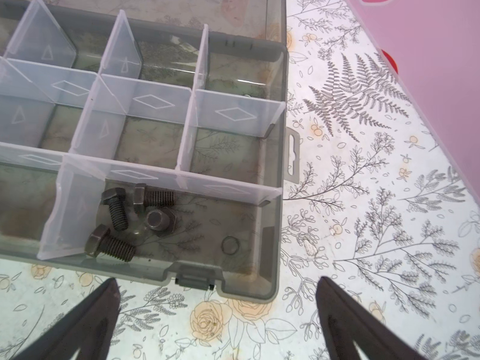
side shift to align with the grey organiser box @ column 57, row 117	Left: 16.5 cm.
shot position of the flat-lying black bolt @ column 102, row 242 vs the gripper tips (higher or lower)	Higher.
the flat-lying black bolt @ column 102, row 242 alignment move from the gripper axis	Left: 9.1 cm; down: 2.6 cm.
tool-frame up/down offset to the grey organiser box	Up: 4.6 cm.
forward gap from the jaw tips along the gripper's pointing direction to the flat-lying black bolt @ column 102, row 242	5.6 cm.
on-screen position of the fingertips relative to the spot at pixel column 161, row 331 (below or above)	Above.
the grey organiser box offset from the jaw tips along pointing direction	14.5 cm.
